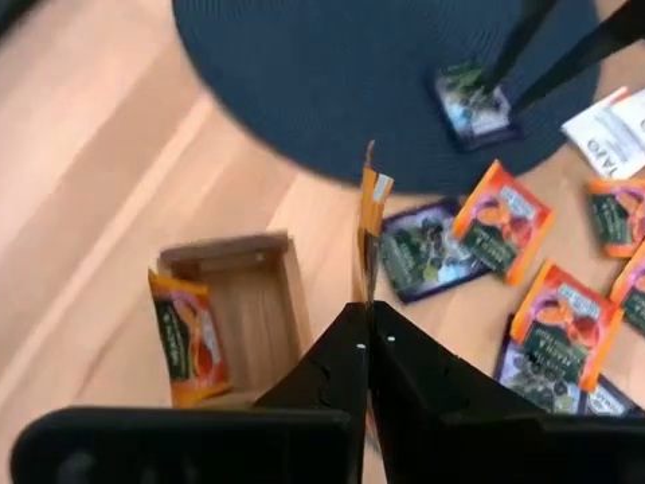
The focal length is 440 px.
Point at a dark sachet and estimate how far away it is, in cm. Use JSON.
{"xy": [469, 109], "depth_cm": 35.3}
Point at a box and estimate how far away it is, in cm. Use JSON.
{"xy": [231, 303], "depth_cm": 28.2}
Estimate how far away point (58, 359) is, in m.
0.263
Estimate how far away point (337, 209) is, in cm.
31.7
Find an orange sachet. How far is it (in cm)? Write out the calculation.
Position in the image: (180, 335)
Opposite edges: (179, 280), (202, 399)
Span in pixels = √((202 - 179)² + (399 - 280)²) = 121 px
Real span ≈ 6.4 cm
Depth = focal length × real span / span in pixels = 440 × 6.4 / 121 = 23.3 cm
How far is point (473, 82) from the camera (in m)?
0.362
